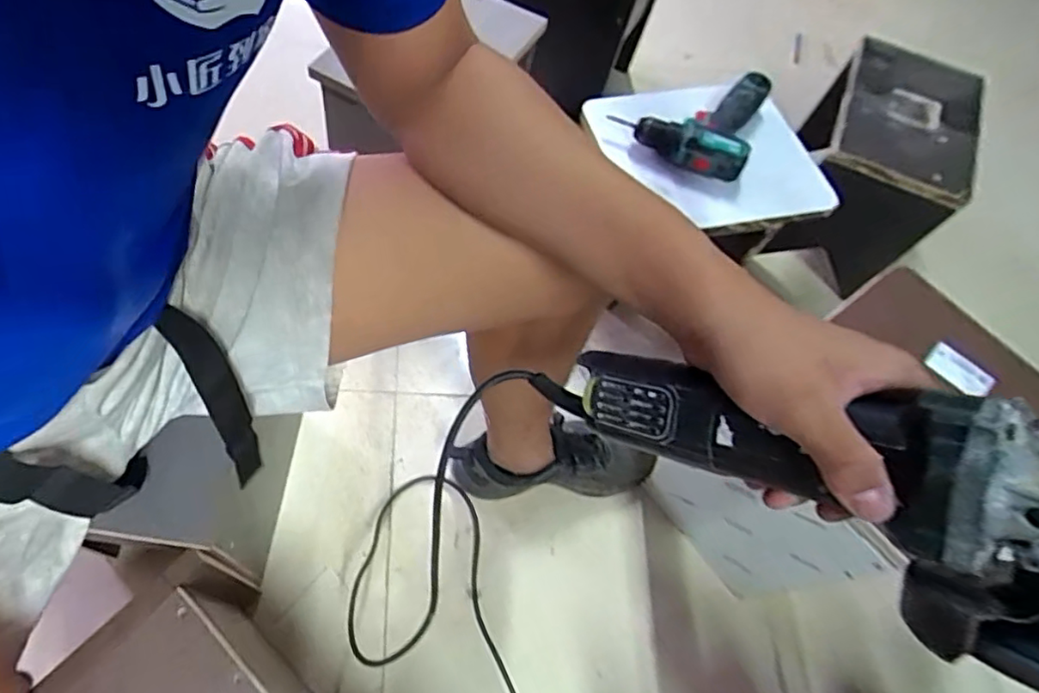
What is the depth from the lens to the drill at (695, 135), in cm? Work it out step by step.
Edge pixels: (613, 122), (765, 76)
True size across the line of sight ≈ 22.7 cm
Size in pixels = √((765 - 613)² + (122 - 76)²) = 159 px
Focal length ≈ 610 px
Depth = focal length × true size / size in pixels = 610 × 22.7 / 159 = 87.1 cm
